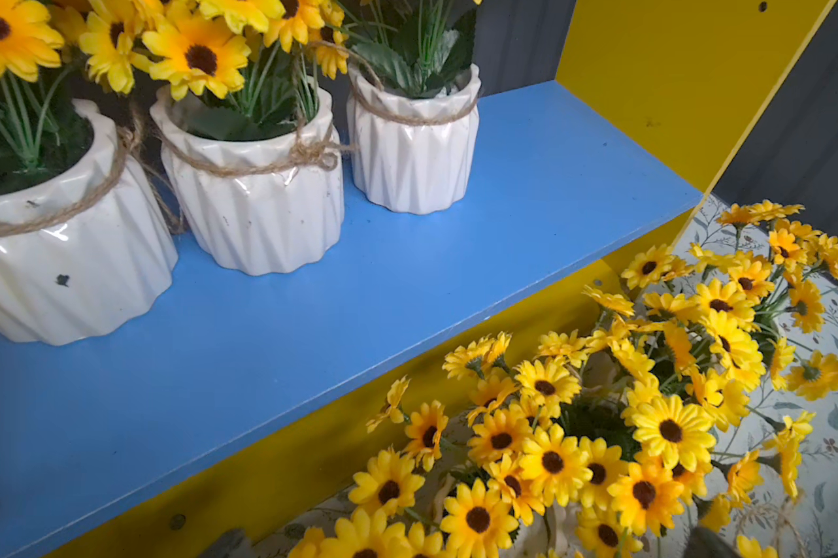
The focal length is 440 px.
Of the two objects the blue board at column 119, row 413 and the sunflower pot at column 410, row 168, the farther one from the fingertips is the sunflower pot.
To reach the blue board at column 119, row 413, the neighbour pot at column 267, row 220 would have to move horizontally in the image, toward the left.
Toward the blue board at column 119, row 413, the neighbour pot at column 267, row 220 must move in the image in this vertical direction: down.
